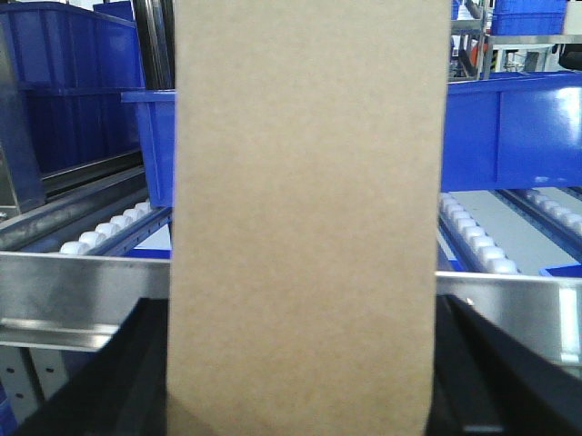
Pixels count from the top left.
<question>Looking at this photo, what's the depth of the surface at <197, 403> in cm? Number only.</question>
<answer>8.4</answer>
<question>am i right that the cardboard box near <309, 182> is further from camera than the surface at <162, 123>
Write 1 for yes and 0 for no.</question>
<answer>0</answer>
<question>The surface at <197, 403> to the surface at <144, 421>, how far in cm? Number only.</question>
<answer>1.6</answer>
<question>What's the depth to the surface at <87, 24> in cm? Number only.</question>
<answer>91.2</answer>
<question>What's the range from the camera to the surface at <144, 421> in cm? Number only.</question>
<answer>6.9</answer>
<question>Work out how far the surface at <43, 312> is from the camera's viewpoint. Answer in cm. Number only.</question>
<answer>43.6</answer>
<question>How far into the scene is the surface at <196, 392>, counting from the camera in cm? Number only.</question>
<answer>8.4</answer>
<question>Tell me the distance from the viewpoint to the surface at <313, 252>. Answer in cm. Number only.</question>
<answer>8.1</answer>
